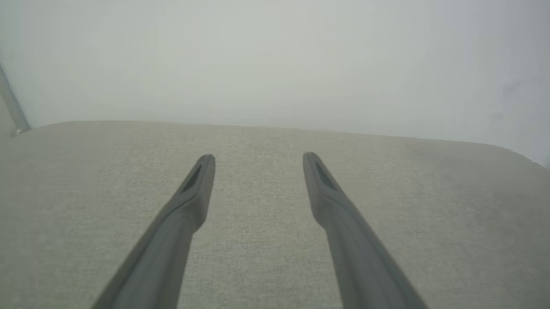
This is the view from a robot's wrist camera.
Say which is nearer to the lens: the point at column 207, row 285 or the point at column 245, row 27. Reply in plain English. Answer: The point at column 207, row 285 is closest.
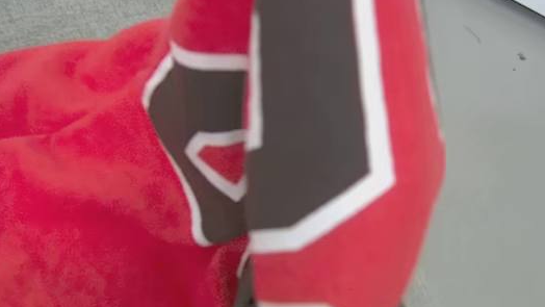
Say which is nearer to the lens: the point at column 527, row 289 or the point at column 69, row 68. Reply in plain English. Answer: The point at column 69, row 68 is closest.
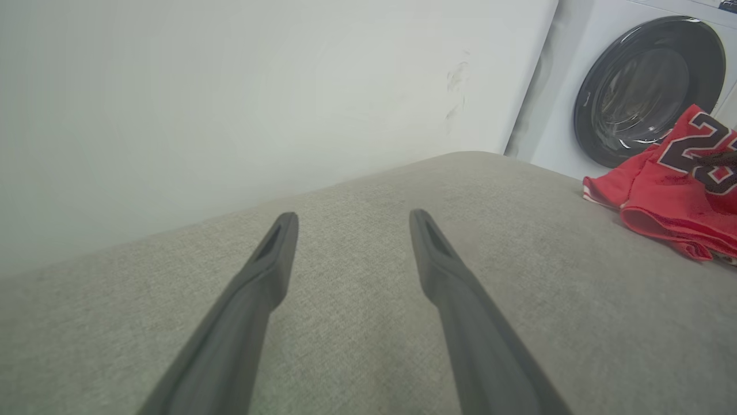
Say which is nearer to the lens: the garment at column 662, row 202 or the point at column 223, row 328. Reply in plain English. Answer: The point at column 223, row 328 is closest.
